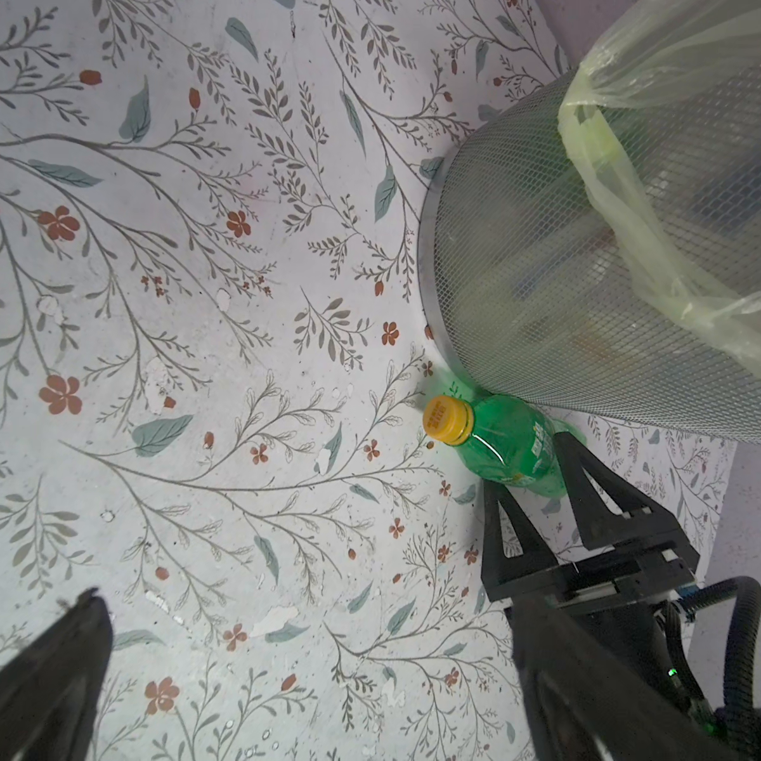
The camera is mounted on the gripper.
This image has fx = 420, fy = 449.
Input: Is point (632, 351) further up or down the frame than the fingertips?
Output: Up
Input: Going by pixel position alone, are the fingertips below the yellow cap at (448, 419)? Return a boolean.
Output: True
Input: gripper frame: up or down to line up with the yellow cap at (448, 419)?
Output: Down
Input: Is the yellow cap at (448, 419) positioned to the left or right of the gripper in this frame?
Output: right
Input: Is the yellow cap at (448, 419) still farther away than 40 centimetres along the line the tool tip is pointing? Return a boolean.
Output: False
